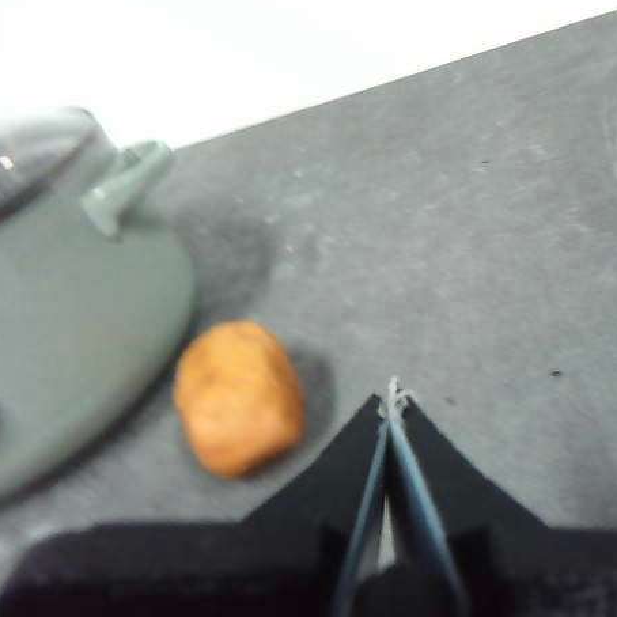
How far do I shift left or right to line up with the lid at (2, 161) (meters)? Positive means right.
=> -0.267
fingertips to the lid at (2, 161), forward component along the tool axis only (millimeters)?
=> 307
